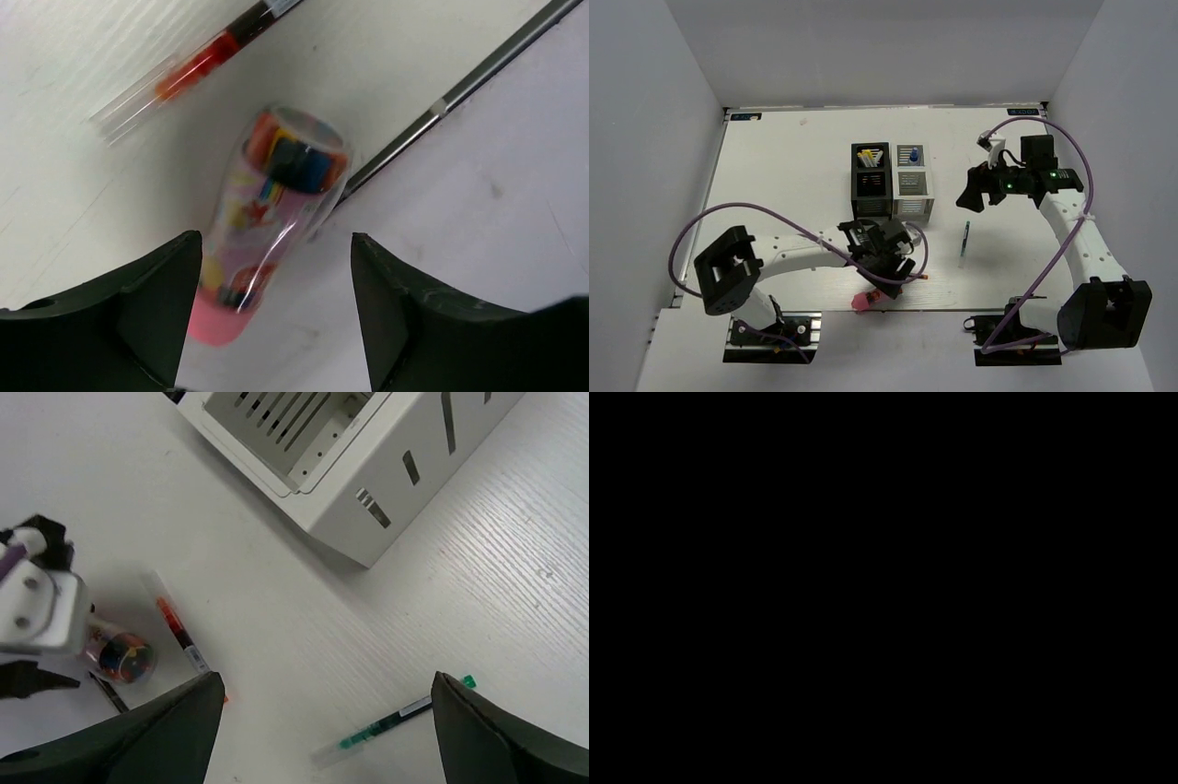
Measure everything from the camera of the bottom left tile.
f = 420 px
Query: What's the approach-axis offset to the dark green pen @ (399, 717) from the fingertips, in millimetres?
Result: The axial distance from the jaws to the dark green pen @ (399, 717) is 69 millimetres.
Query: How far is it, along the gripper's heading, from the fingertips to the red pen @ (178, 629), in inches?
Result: The forward distance from the fingertips along the tool axis to the red pen @ (178, 629) is 6.2 inches.
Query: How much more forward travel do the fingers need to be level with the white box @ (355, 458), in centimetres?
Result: Projected onto the approach axis, the distance from the fingertips to the white box @ (355, 458) comes to 10.8 centimetres.
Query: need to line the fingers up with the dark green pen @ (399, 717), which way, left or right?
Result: Relative to the gripper, the dark green pen @ (399, 717) is on the right.
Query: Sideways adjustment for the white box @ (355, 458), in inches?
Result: Measured left/right from the fingertips, the white box @ (355, 458) sits 0.4 inches to the right.
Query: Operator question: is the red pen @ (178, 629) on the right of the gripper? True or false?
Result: False.
